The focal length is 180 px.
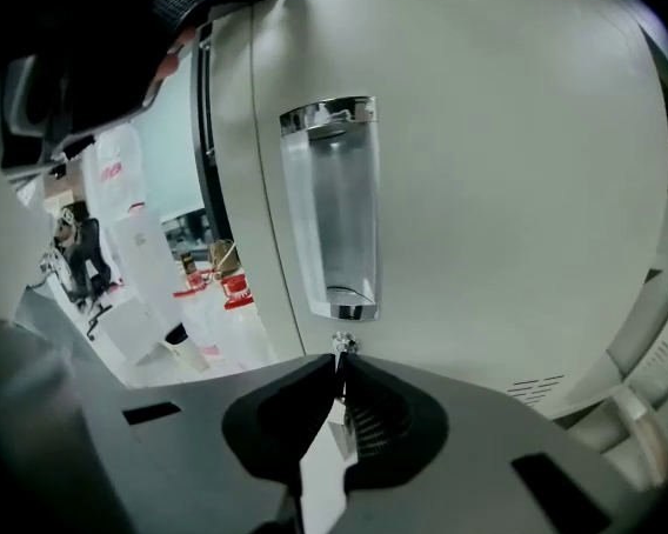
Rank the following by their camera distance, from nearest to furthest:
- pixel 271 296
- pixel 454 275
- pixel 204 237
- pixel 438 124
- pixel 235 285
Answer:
pixel 438 124 < pixel 454 275 < pixel 271 296 < pixel 235 285 < pixel 204 237

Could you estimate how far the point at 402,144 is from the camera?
0.063 meters

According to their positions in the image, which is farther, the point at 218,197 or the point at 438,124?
the point at 218,197

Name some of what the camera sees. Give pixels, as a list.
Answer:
- small metal key (340,344)
- chrome recessed handle (329,205)

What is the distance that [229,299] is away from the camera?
0.539 metres

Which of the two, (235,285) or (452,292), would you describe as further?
(235,285)

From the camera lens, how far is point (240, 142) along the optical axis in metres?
0.082

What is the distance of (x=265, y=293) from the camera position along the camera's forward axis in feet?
0.413

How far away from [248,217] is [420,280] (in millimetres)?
106

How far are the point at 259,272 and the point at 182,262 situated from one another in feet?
4.384

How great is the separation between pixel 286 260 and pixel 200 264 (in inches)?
57.90

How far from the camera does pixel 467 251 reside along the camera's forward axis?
0.074m

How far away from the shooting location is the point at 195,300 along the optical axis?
596 millimetres

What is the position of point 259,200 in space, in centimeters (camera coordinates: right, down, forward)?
(-4.3, -3.8, 9.6)

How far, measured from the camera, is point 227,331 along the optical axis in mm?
565

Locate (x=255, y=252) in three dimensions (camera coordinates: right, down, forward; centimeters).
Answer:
(-5.1, -1.0, 11.2)

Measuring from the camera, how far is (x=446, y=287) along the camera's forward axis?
0.084 metres

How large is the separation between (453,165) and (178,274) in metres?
1.327
